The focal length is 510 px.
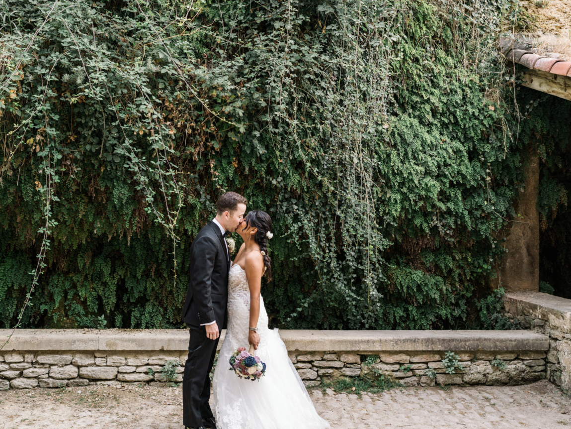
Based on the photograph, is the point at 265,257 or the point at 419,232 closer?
the point at 265,257

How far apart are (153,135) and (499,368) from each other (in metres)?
4.37

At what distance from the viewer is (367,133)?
18.6ft

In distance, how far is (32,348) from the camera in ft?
16.5

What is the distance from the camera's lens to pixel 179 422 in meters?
4.38

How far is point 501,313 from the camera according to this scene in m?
6.38

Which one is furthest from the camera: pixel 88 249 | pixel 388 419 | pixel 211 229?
pixel 88 249

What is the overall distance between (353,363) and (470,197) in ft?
7.94

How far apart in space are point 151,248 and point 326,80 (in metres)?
2.70

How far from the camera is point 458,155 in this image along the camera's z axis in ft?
20.4

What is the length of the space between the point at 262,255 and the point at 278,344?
0.76 metres

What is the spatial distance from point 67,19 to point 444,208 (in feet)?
14.9

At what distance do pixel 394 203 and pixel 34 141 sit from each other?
3.88m

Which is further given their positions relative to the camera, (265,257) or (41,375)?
(41,375)

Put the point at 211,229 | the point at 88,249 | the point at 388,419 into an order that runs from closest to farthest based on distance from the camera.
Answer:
the point at 211,229 < the point at 388,419 < the point at 88,249

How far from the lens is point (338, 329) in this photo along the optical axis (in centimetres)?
612

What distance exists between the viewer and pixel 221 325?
13.2 feet

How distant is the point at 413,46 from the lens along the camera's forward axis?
6316 mm

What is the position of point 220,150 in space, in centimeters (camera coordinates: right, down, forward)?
(-70, -69, 550)

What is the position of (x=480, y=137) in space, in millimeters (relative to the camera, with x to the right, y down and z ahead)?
(2332, -931, 6293)

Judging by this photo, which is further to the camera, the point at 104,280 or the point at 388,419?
the point at 104,280

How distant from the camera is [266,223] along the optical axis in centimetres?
396

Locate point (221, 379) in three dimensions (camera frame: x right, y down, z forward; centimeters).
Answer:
(-50, 129, 401)
